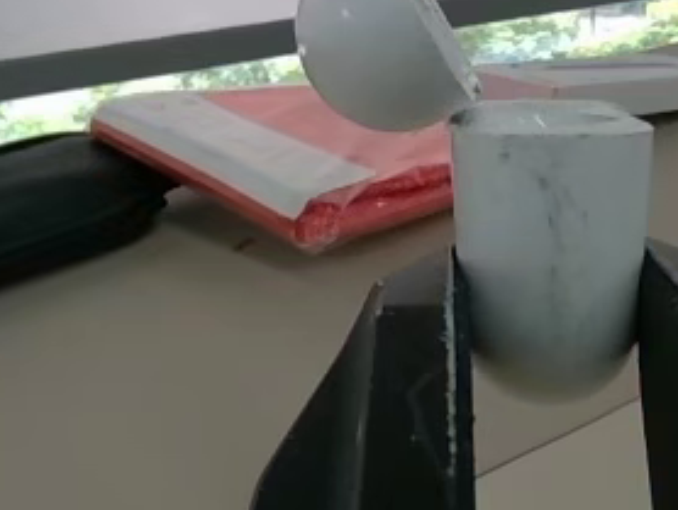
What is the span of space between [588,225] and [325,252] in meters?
0.354

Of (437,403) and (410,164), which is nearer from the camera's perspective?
(437,403)

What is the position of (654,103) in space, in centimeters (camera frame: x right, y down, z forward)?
(17.8, -8.5, 52.4)

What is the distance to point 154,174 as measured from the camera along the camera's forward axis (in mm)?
487

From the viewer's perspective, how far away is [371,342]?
0.255 feet

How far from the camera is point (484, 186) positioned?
92 millimetres

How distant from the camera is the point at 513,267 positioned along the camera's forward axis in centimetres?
9.1

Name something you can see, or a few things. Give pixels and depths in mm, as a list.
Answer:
- lid (384, 30): 95 mm
- earbud case (545, 220): 89 mm

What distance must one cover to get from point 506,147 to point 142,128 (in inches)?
15.87

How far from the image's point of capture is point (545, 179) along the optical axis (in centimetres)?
8.8

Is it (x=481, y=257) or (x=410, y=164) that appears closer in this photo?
(x=481, y=257)

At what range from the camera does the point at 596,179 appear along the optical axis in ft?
0.287

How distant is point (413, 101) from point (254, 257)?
0.350 meters

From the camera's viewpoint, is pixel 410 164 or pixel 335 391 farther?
pixel 410 164

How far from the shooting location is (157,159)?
0.467 m

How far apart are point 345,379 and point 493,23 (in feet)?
2.563

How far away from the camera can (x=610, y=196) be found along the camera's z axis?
0.088 meters

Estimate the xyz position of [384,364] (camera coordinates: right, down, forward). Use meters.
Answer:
(0.004, 0.008, 0.074)
